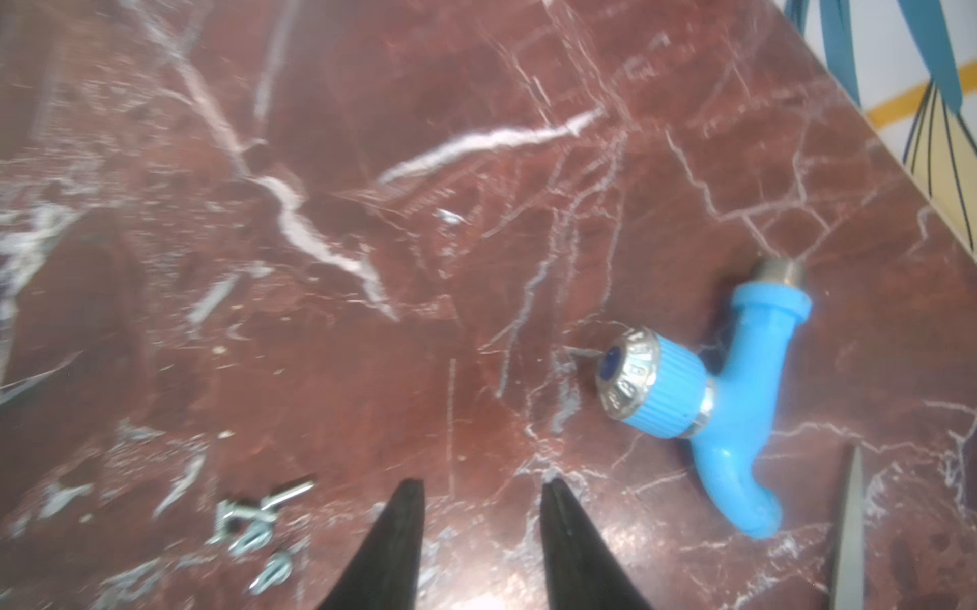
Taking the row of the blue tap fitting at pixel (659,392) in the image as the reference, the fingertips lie below it.
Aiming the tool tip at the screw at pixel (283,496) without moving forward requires 9.4 centimetres left and 6.2 centimetres down.
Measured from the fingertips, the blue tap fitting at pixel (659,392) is 7.8 centimetres away.
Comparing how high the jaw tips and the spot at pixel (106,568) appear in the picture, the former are higher.
